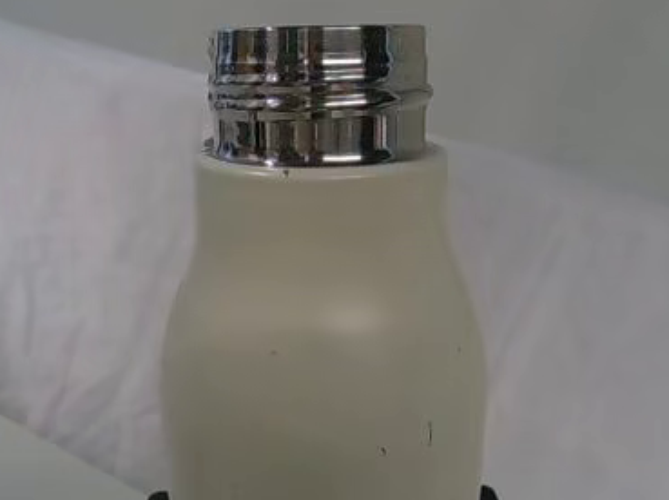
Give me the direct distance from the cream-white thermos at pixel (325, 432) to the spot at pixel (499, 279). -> 15 in
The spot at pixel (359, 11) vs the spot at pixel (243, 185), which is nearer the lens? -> The spot at pixel (243, 185)
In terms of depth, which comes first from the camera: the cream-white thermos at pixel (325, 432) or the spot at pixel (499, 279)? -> The cream-white thermos at pixel (325, 432)
